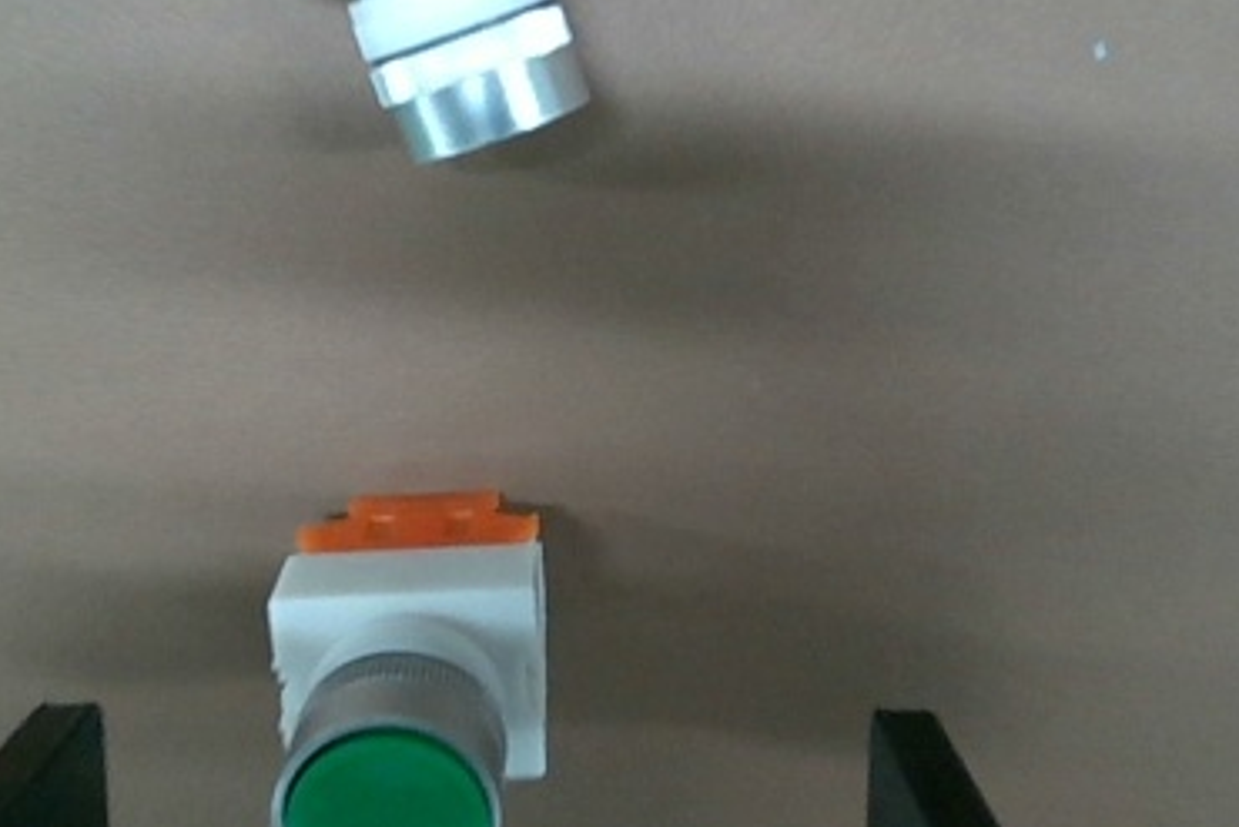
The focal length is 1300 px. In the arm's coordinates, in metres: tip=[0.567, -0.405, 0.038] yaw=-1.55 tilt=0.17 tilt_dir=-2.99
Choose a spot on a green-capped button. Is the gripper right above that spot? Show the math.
Green-capped button: pixel (396, 724)
Spot straight below the gripper: (491, 739)
Offset right in the image ≈ -0.011 m
Offset up in the image ≈ 0.007 m
Image right, in the arm's axes = (cos(yaw), sin(yaw)) = (cos(-1.55), sin(-1.55)) = (0.021, -1.000)
Image up, in the arm's axes = (-sin(yaw), cos(yaw)) = (1.000, 0.021)
Move = offset right * image right + offset up * image up = -0.011 * (0.021, -1.000) + 0.007 * (1.000, 0.021) = (0.007, 0.011) m
Target = tip + move = (0.567, -0.405) + (0.007, 0.011) = (0.574, -0.394) m
Length of the move = sqrt(0.007^2 + 0.011^2) = 0.013 m
Lined up (within 0.02 m)? 0.013 < 0.02, so yes
